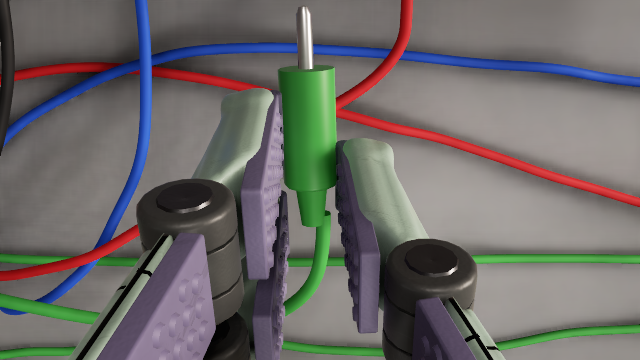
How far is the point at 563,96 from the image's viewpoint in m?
0.230

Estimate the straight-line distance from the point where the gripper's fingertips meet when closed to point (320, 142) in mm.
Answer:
16

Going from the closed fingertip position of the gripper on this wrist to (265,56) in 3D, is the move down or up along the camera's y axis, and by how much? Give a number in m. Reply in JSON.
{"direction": "up", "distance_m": 0.052}

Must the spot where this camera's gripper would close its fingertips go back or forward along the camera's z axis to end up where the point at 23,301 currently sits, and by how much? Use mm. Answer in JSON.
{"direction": "forward", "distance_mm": 40}

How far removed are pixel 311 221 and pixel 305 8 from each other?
5.0 centimetres

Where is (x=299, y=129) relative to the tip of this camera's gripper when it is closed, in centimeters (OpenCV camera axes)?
(-0.3, -1.8, 0.3)

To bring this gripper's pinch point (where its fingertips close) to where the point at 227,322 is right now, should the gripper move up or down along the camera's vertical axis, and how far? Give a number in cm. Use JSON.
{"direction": "down", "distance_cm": 1.8}

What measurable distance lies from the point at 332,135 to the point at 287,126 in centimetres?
1.1

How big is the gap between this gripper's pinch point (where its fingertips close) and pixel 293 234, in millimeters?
115

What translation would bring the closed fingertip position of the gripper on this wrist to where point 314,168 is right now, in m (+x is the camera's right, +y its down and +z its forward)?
(0.001, -0.009, 0.006)

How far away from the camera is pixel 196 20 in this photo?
21.9cm

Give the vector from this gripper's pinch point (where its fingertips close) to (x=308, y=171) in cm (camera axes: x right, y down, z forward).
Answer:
(-0.1, -0.8, 0.6)

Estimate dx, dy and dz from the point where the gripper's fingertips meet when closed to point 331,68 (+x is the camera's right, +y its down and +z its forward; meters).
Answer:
(0.004, -0.032, 0.003)

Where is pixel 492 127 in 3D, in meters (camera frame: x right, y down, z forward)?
(0.067, -0.020, 0.234)

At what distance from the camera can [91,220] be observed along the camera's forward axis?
0.242 m

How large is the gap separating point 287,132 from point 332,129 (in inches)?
0.41

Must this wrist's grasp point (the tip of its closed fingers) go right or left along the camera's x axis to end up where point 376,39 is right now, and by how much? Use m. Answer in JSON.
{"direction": "right", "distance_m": 0.023}

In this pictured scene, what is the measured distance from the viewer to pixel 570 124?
0.767ft

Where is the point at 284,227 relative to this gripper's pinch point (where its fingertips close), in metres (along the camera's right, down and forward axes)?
(-0.006, 0.005, 0.008)

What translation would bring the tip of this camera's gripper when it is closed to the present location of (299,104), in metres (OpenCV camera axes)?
(-0.003, -0.023, 0.001)
